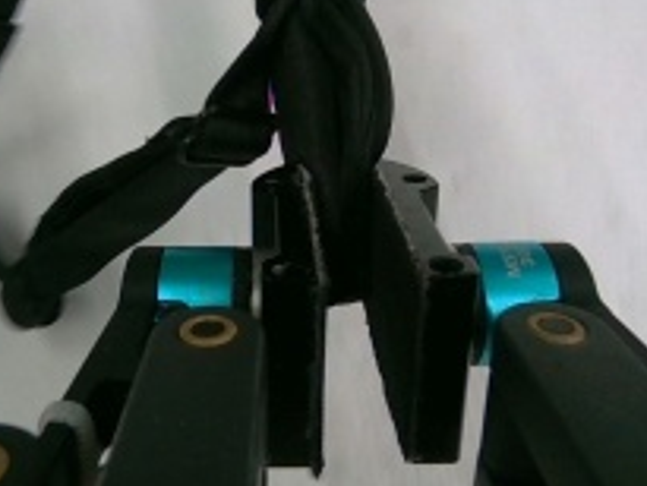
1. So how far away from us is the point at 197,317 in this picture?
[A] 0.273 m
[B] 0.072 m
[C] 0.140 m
[B]
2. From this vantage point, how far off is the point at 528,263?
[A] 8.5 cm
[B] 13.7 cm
[A]
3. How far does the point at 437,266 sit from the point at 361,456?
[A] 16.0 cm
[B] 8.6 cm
[B]
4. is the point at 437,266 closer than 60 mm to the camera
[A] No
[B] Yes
[A]
